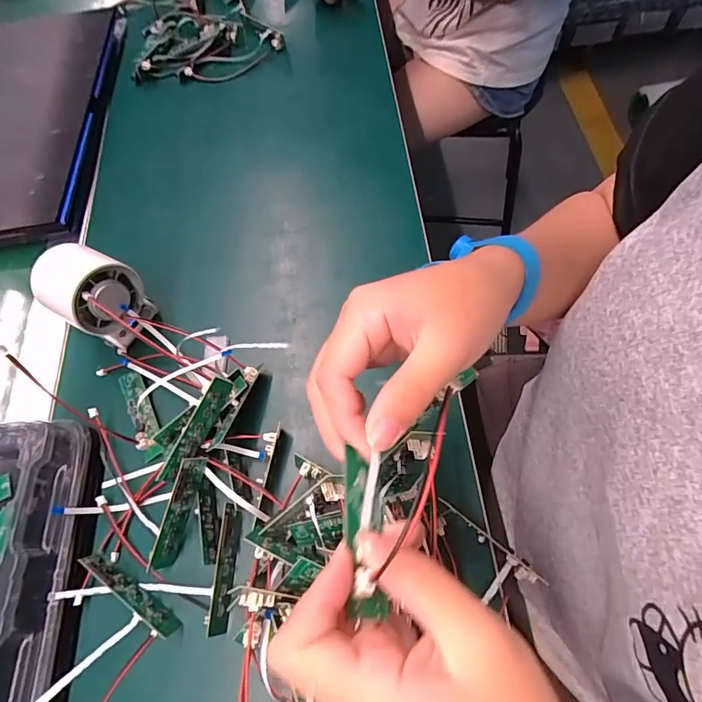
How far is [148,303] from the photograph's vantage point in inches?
16.02

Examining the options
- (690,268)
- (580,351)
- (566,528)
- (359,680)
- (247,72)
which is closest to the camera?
(359,680)

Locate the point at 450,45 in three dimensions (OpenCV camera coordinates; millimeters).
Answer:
(173, -532, 781)

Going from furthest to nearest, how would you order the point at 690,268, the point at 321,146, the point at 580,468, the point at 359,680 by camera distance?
the point at 321,146, the point at 580,468, the point at 690,268, the point at 359,680

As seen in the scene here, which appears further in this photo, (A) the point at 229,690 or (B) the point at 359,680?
(A) the point at 229,690

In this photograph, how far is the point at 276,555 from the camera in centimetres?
28.9

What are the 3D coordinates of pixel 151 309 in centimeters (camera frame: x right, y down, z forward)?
(-18.1, -3.8, 40.5)

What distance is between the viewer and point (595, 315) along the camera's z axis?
24.0 cm

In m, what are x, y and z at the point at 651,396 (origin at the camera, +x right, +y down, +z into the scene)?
(0.143, 0.022, 0.214)

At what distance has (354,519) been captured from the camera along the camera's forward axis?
186 mm

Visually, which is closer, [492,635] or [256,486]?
[492,635]

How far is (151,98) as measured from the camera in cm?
56.0

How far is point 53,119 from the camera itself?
20.02 inches

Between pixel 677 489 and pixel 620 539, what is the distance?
42 millimetres

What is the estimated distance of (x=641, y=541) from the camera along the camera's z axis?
220 mm

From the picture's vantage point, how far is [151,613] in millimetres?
305

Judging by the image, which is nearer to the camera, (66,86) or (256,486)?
(256,486)

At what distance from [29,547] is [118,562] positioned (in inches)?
2.32

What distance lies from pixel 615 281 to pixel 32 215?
0.519 metres

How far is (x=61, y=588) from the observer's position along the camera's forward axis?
311 millimetres

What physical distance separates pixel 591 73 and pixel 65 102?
1572 mm

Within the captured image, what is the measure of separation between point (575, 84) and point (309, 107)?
1.362 metres

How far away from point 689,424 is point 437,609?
143 mm
